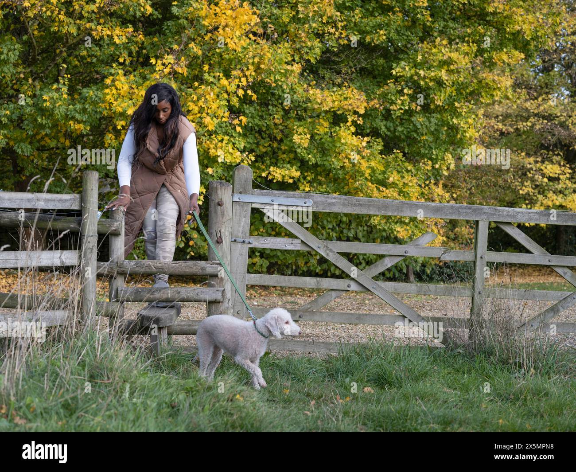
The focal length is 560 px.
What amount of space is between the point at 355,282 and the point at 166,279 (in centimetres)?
198

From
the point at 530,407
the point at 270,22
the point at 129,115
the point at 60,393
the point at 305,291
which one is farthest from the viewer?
the point at 305,291

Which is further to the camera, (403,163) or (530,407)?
(403,163)

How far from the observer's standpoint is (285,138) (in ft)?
36.9

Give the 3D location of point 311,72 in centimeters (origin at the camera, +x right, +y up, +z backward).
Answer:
(52, 364, -1250)

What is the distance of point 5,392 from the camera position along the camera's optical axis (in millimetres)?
3256

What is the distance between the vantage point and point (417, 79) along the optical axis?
11.2 metres

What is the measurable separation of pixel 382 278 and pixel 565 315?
174 inches

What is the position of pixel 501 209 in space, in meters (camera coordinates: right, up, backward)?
(2.32, 0.29, -6.10)

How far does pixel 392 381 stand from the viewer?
4773 millimetres

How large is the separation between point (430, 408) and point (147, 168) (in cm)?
304

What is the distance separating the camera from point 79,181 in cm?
1221

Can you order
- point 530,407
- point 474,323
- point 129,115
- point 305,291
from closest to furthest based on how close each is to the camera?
point 530,407 < point 474,323 < point 129,115 < point 305,291

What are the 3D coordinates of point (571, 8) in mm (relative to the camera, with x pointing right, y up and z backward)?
(7952, 6369, -15773)

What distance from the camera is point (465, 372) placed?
5.12m

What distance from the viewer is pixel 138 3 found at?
9.51 metres

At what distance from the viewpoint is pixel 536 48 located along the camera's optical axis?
13766mm

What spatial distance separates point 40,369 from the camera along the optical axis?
3625mm

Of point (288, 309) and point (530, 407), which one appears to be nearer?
point (530, 407)

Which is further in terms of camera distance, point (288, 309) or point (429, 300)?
point (429, 300)

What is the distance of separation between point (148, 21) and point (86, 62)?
1487 mm

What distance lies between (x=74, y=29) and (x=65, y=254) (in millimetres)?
5983

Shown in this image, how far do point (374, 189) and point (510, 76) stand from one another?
651 cm
